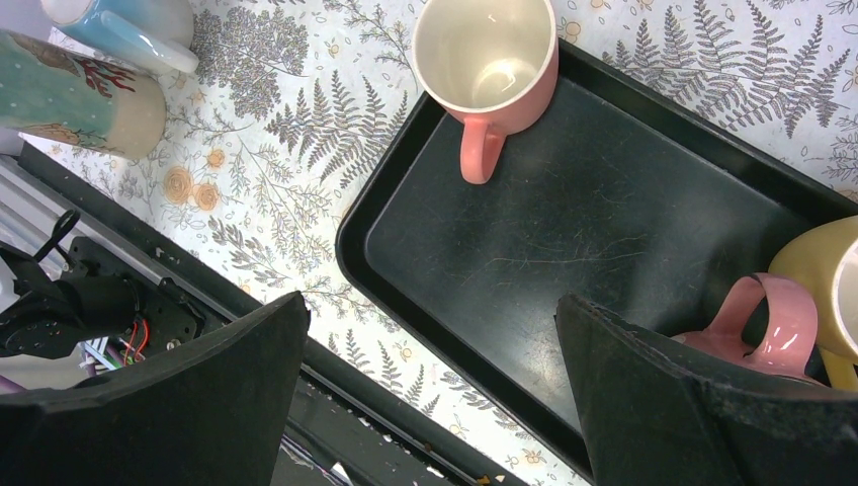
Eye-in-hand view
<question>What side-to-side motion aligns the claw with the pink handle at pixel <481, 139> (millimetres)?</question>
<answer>Approximately 29 mm right.</answer>
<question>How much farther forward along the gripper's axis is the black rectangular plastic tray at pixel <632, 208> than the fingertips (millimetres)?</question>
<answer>Close to 141 mm.</answer>
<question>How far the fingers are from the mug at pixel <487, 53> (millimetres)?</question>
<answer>About 236 mm from the mug at pixel <487, 53>.</answer>
